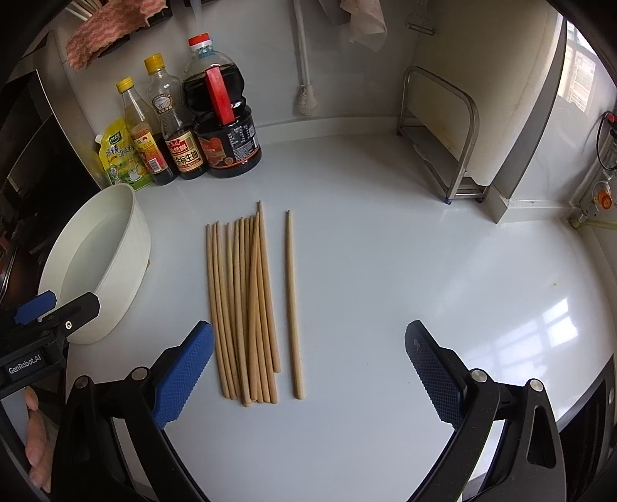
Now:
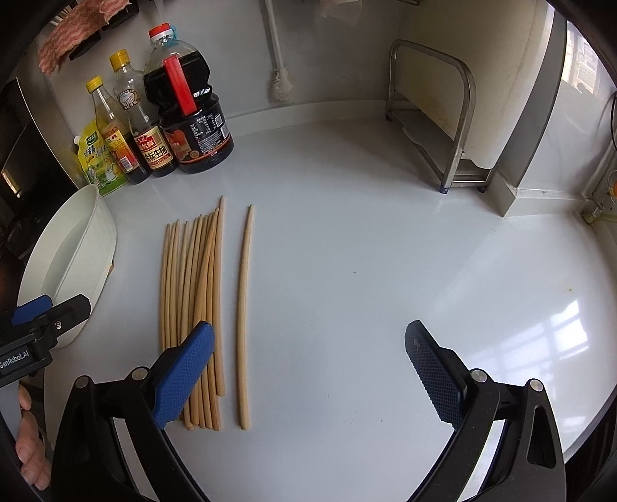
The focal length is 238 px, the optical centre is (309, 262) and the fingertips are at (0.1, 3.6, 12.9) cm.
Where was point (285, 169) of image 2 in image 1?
[313, 178]
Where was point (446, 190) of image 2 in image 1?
[450, 201]
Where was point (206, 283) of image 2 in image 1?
[257, 279]
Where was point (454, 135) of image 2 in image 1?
[459, 157]
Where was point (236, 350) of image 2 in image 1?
[289, 335]
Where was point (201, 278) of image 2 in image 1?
[251, 274]
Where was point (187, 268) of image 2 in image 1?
[236, 265]
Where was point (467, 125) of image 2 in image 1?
[470, 150]
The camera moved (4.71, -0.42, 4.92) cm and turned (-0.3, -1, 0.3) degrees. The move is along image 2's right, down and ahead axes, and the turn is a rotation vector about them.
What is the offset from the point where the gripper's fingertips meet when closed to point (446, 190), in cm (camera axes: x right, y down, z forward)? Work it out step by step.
Match in image 1: (450, 201)
Lens distortion: too large to triangulate
Depth by eye: about 25.5 cm
Right of the camera: about 17.4 cm
Down from the camera: about -9.2 cm
From the fingertips = (right, down, depth) - fingertips = (17.4, -9.2, 25.5) - (0.1, 3.6, 12.9) = (17.3, -12.8, 12.6) cm
Would the fingertips close on that exact spot? no
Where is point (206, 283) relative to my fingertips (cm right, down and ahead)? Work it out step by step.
Match in image 1: (257, 279)
Lens distortion: too large to triangulate
Depth by eye: about 22.2 cm
Right of the camera: about -10.3 cm
Down from the camera: about 2.1 cm
From the fingertips = (right, down, depth) - fingertips = (-10.3, 2.1, 22.2) - (0.1, 3.6, 12.9) = (-10.4, -1.5, 9.3) cm
Would the fingertips close on that exact spot? no
